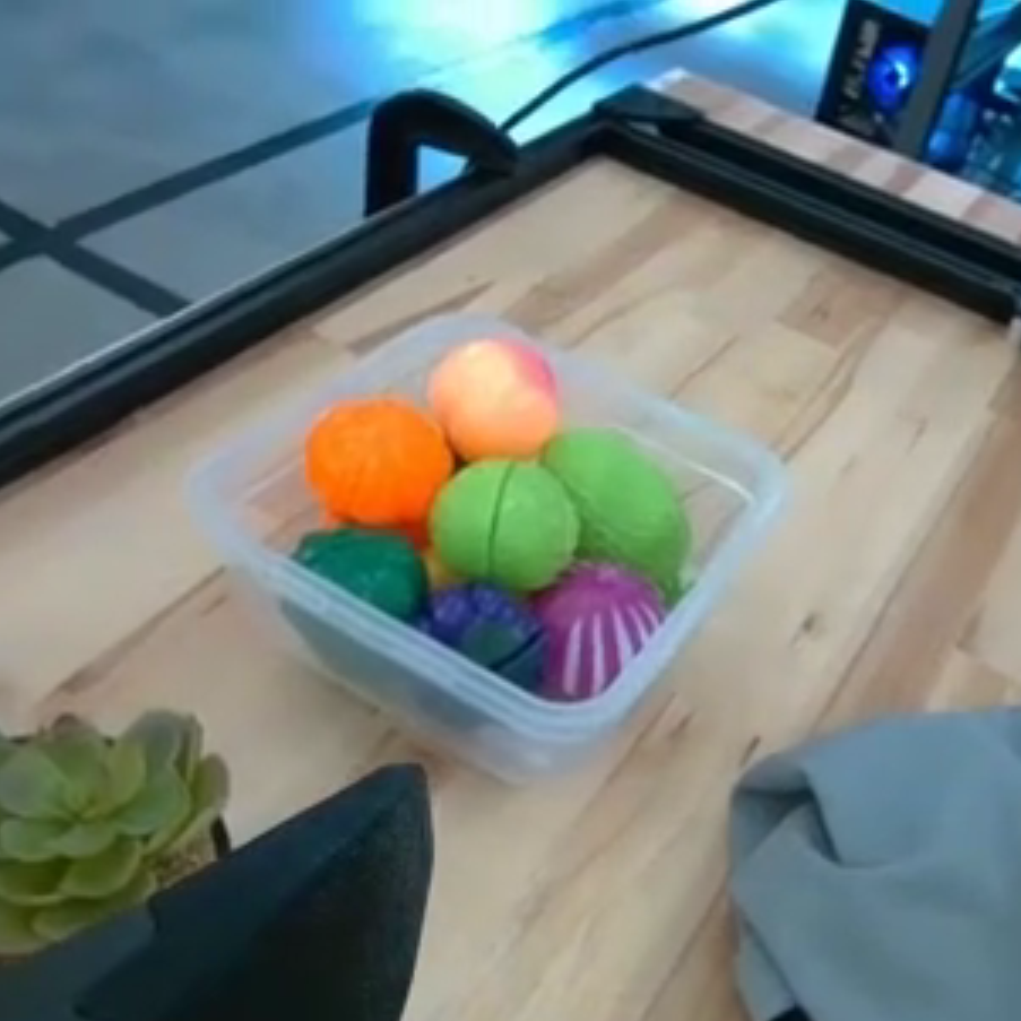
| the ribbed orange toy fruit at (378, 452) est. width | 2.0 inches |
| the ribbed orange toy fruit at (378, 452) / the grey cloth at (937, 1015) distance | 10.1 inches |
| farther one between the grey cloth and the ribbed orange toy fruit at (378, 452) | The ribbed orange toy fruit |
